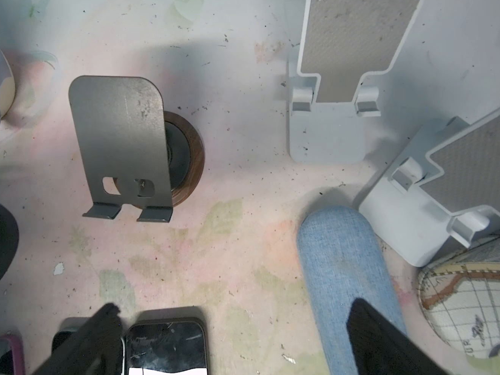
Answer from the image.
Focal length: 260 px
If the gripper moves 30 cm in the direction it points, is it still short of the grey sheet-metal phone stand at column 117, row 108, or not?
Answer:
No.
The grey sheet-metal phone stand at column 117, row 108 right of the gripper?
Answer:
No.
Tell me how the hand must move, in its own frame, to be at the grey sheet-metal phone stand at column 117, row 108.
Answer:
Left by 7.5 cm, then up by 4.3 cm, then forward by 11.2 cm.
